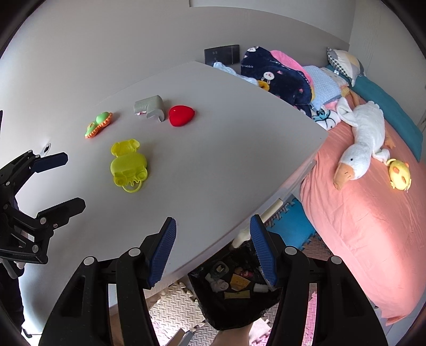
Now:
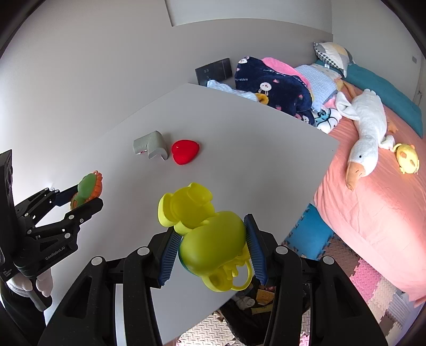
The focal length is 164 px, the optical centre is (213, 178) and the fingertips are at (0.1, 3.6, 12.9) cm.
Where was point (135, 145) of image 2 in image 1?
[136, 105]
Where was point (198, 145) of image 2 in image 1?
[193, 111]
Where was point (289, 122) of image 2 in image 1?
[284, 108]
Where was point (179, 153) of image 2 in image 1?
[175, 116]
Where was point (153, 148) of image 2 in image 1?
[152, 109]
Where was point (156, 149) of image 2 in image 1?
[155, 110]
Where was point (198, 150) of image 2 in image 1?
[193, 116]
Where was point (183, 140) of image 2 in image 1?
[181, 105]
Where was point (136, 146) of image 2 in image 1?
[137, 106]
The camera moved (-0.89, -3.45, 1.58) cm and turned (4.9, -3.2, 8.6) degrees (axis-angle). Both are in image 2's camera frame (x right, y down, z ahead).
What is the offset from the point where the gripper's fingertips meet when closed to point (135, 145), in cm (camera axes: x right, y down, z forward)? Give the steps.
Same point in image 1: (136, 105)
Lens distortion: too large to triangulate
Estimated depth: about 27.8 cm
Right of the camera: about -14.5 cm
Down from the camera: about -6.3 cm
From the fingertips = (right, down, depth) - fingertips = (-14.5, -6.3, 27.8) - (0.1, 3.6, 12.9) = (-14.6, -9.9, 14.9) cm
Between the fingers? no
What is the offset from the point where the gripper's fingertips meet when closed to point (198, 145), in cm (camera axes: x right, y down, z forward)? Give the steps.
Same point in image 1: (193, 111)
Lens distortion: too large to triangulate
Estimated depth: about 26.6 cm
Right of the camera: about -2.5 cm
Down from the camera: about -5.5 cm
From the fingertips = (right, down, depth) - fingertips = (-2.5, -5.5, 26.6) - (0.1, 3.6, 12.9) = (-2.6, -9.1, 13.7) cm
Between the fingers? no
